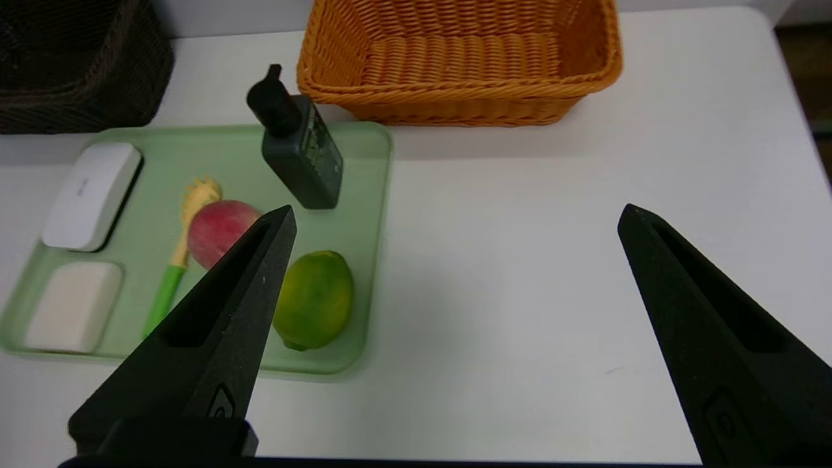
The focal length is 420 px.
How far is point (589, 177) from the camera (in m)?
0.411
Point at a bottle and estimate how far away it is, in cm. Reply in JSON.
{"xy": [301, 155], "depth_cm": 34.2}
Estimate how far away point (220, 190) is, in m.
0.452
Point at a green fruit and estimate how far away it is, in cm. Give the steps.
Position in the image: (313, 309)
Endpoints: (303, 350), (328, 251)
Span in the image = sqrt((328 - 303)**2 + (350 - 251)**2) = 102 px
Real span ~ 8.1 cm
Distance = focal length * real span / span in the image = 420 * 8.1 / 102 = 33.4 cm
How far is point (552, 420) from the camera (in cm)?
32.2
